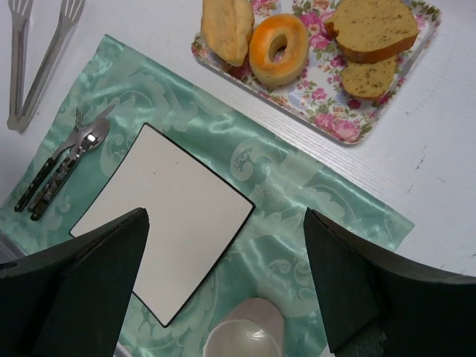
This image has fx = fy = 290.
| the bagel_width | 7.8 cm |
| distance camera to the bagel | 41.6 cm |
